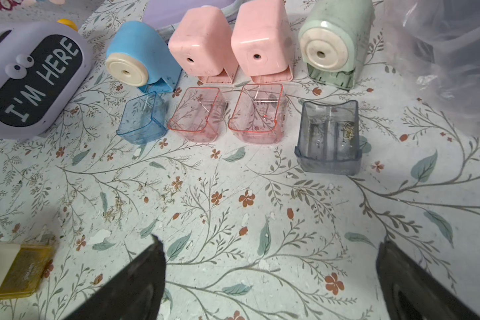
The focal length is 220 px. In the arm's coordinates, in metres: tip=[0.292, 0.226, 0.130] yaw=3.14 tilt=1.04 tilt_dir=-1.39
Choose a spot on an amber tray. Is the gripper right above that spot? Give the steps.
Amber tray: pixel (23, 270)
Where the gripper would land: (314, 268)
Error right in the picture ~ -0.309 m
Error up in the picture ~ -0.003 m
Picture right, in the arm's axes = (cos(yaw), sin(yaw)) = (cos(3.14), sin(3.14)) = (-1.000, 0.002)
Picture up, in the arm's axes = (-sin(yaw), cos(yaw)) = (-0.002, -1.000)
Move = error right * picture right + error up * picture up = -0.309 * (-1.000, 0.002) + (-0.003) * (-0.002, -1.000) = (0.309, 0.002) m
Target = tip + move = (0.292, 0.226) + (0.309, 0.002) = (0.601, 0.228) m
Length of the move = sqrt(0.309**2 + 0.002**2) = 0.309 m
Lined up (within 0.02 m)? 0.309 >= 0.02, so no
